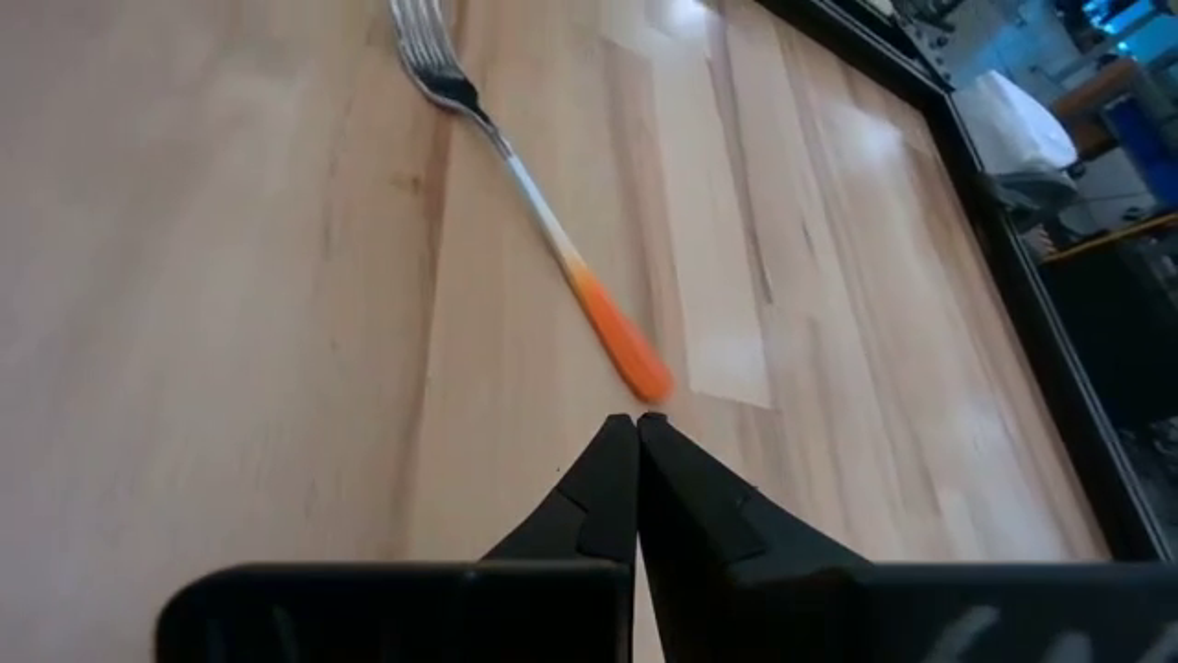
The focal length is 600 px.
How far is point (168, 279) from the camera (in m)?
0.136
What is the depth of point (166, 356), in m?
0.129
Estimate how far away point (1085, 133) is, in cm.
343.4
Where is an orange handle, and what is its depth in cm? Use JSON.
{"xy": [645, 371], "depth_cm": 19.9}
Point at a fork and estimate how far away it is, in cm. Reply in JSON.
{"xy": [424, 45], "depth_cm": 21.3}
